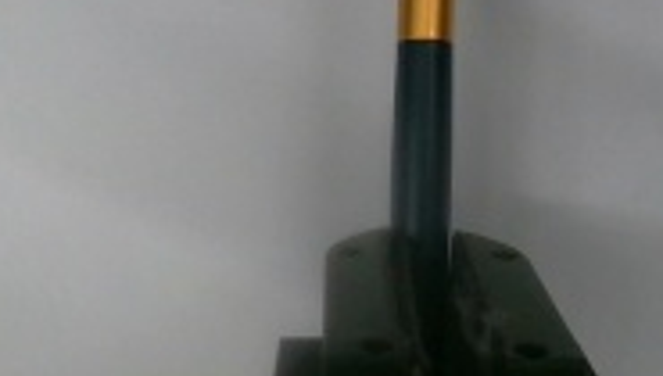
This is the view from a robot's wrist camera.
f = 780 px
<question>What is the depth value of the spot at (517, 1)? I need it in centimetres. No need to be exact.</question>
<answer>13</answer>
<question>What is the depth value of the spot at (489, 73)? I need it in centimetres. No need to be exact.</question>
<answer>13</answer>
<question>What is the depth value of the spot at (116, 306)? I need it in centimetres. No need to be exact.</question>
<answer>13</answer>
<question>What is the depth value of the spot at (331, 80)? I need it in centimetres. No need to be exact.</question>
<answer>13</answer>
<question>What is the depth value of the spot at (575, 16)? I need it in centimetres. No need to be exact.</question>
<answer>13</answer>
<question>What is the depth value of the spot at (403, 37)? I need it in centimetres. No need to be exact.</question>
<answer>9</answer>
